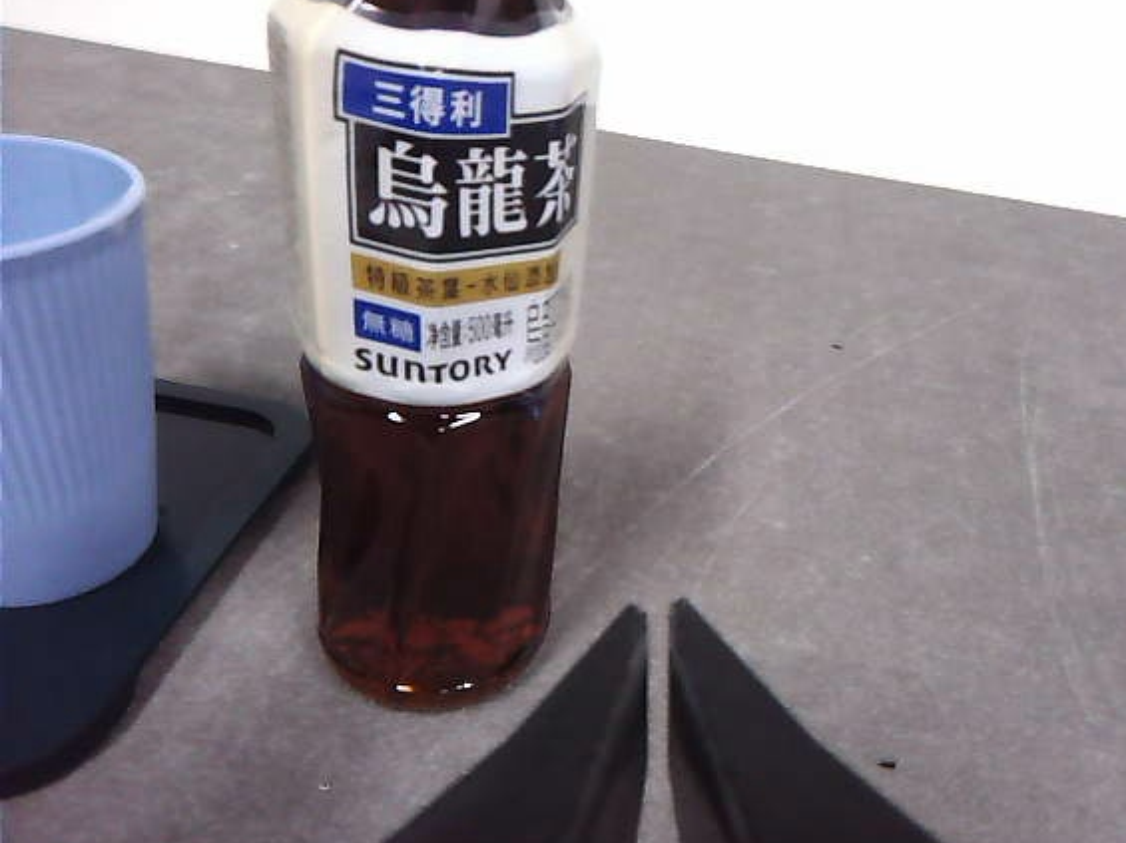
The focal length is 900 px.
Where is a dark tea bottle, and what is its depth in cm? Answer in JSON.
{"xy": [435, 66], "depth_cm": 15.1}
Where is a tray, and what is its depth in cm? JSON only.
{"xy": [72, 654], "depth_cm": 23.3}
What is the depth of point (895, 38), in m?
0.640
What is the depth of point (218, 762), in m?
0.220
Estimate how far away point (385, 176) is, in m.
0.160
